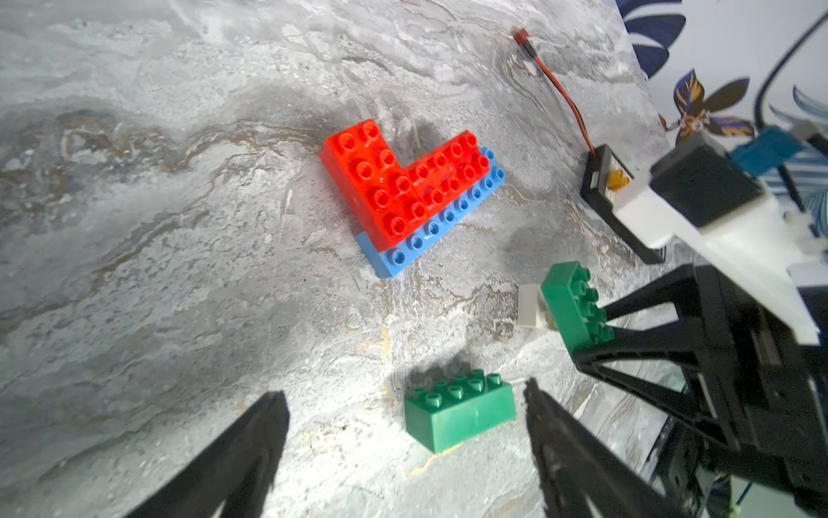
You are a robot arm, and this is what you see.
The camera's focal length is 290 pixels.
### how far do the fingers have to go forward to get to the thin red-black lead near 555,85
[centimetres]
Close to 29.4 cm.

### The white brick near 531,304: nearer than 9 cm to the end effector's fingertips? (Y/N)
N

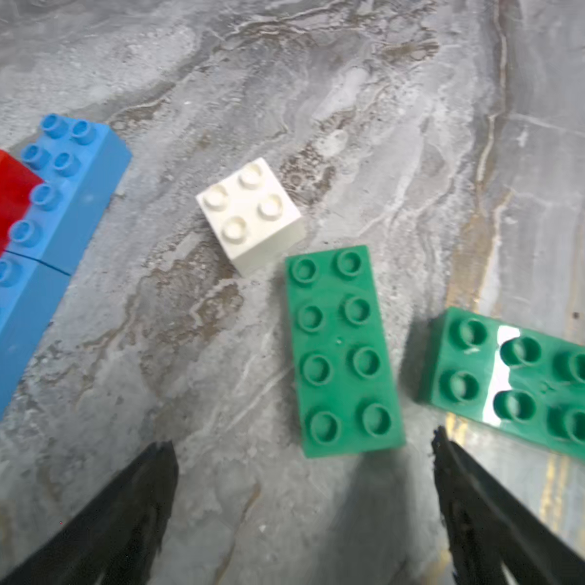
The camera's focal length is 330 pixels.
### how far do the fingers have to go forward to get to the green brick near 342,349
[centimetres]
Close to 2.3 cm.

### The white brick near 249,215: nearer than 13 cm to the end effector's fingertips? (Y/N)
Y

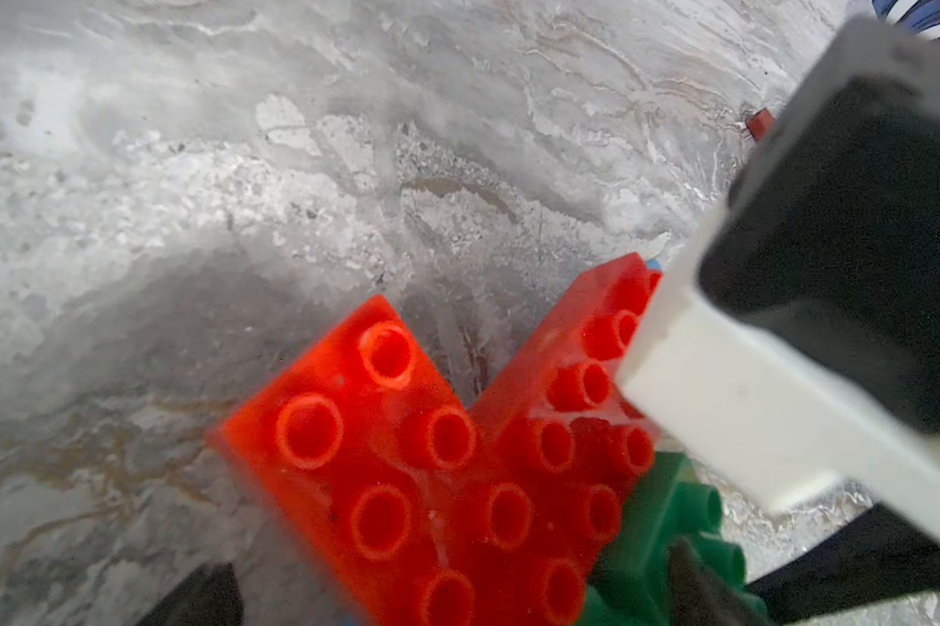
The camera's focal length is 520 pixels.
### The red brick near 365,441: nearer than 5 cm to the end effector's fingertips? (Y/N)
Y

